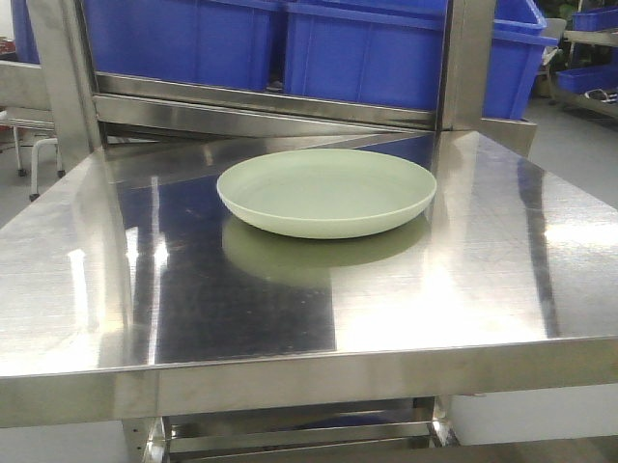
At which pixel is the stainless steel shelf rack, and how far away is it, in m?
(100, 111), 0.754 m
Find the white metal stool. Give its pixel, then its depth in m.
(45, 140), 2.569 m
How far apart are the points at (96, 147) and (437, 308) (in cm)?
64.6
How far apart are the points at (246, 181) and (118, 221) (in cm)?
42.2
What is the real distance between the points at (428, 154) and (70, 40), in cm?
61.6
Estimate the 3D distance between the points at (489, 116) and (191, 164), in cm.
54.9
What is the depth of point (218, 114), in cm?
78.0
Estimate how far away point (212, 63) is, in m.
0.90
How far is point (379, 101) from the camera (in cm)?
86.1
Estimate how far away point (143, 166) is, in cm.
79.4
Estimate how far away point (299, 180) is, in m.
0.57
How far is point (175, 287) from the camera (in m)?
0.36
